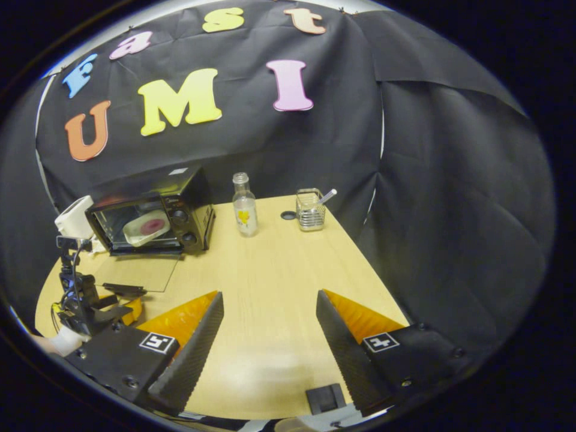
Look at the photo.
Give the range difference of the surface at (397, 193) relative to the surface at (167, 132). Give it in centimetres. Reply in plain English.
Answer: I'd say 17.4 cm.
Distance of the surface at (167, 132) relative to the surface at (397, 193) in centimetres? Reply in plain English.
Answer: Around 100.6 cm, point to point.
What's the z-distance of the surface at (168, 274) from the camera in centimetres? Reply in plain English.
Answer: The depth is 37.7 cm.
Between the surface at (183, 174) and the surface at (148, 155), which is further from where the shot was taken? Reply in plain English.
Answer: The surface at (148, 155) lies farther out.
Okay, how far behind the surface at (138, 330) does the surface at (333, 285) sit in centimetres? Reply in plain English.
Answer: Roughly 30.6 cm farther from the camera.
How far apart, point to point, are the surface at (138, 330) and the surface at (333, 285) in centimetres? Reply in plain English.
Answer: 36.3 cm
